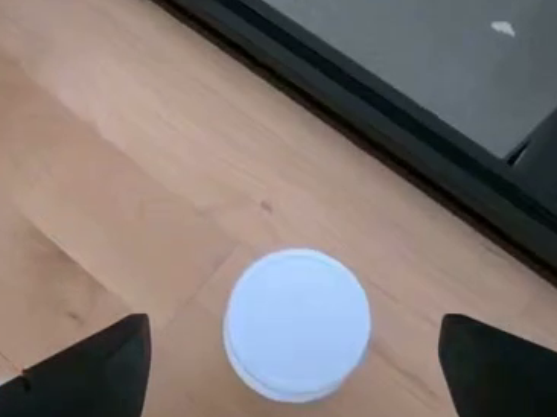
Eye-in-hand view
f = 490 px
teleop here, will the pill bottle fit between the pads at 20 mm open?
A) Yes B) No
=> B)
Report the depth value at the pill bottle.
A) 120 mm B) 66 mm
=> A)
